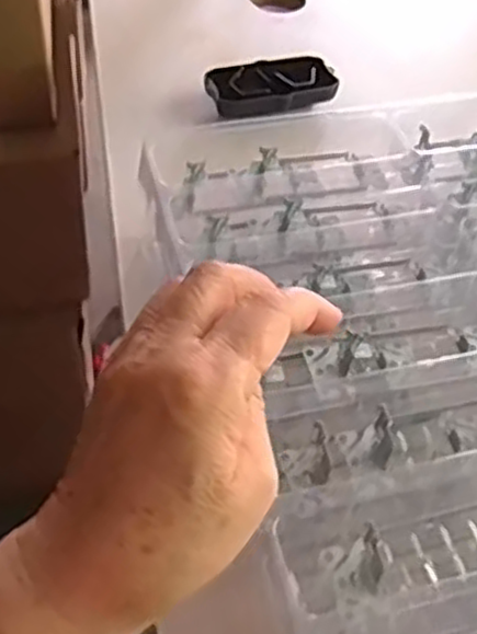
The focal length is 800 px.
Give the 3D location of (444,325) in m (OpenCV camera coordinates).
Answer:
(0.117, 0.005, 0.452)

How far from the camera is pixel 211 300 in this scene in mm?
314

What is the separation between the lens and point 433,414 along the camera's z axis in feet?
1.35

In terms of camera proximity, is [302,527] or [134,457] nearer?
[134,457]

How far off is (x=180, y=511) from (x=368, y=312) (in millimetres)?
210

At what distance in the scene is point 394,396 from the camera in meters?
0.42

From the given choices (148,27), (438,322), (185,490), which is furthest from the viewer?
(148,27)

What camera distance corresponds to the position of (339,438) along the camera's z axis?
39.6 centimetres

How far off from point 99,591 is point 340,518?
0.451ft

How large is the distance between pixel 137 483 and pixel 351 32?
63.8cm

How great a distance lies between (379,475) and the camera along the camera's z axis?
388 mm

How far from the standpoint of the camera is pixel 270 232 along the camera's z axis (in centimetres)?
48.4

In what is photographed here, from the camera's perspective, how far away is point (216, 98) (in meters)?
0.65

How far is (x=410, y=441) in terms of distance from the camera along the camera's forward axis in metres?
0.41

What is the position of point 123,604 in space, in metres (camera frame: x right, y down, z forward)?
(-0.038, 0.094, 0.273)

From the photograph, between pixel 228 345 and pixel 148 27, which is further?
pixel 148 27

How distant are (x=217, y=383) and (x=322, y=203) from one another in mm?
260

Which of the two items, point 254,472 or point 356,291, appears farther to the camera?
point 356,291

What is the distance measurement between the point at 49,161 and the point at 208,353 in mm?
577

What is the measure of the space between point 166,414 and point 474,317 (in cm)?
24.7

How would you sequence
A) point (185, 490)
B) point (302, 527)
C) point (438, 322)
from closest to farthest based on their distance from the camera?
1. point (185, 490)
2. point (302, 527)
3. point (438, 322)

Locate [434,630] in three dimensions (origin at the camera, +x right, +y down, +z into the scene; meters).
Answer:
(0.081, 0.129, 0.341)

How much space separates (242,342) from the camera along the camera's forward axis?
0.965 feet
